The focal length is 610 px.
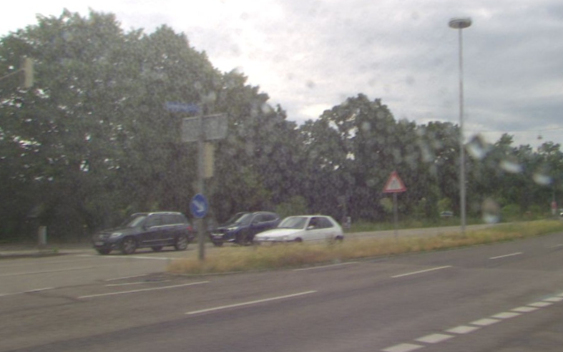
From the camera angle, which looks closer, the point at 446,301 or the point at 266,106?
the point at 446,301

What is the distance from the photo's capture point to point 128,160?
120ft

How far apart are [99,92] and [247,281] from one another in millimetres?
27242

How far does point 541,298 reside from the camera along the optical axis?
950 cm

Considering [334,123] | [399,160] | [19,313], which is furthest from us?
[334,123]

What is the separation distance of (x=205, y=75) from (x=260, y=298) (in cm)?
3525

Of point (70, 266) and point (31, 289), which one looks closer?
point (31, 289)

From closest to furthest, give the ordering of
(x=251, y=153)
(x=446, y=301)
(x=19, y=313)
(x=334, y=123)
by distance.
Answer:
(x=19, y=313) → (x=446, y=301) → (x=251, y=153) → (x=334, y=123)

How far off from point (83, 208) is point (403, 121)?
4047 centimetres

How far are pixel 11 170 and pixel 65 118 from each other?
463 cm

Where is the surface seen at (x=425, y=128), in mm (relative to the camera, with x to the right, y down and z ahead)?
(15802, -4946, 66068)

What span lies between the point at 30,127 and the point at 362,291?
28.5 metres

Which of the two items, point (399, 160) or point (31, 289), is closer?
point (31, 289)

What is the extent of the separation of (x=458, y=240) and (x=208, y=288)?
15808 mm

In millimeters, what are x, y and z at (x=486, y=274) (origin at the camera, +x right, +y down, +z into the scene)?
(4512, 2077, 13156)

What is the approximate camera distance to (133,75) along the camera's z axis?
3879 centimetres

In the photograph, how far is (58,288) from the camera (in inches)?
460

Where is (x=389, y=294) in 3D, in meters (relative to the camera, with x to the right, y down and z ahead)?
(1.85, 1.95, 10.31)

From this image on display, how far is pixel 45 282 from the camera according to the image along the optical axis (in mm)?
12815

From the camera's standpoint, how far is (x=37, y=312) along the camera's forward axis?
8.81 meters

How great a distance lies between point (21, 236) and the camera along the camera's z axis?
127 ft

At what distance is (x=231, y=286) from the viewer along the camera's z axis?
11682 millimetres

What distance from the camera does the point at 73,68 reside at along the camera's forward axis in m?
35.8
